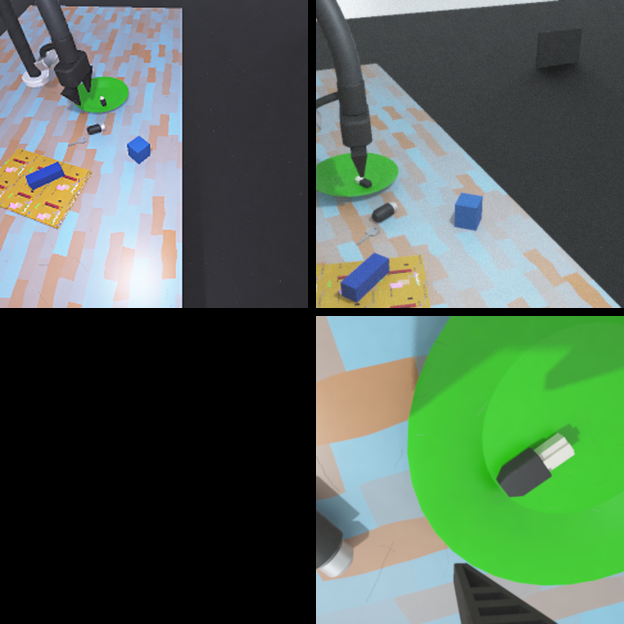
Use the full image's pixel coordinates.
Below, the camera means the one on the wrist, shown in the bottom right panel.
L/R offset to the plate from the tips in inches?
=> Right: 3.1 inches.
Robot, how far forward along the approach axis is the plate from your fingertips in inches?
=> 3.2 inches.
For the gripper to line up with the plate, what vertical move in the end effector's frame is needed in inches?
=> Up: 1.4 inches.
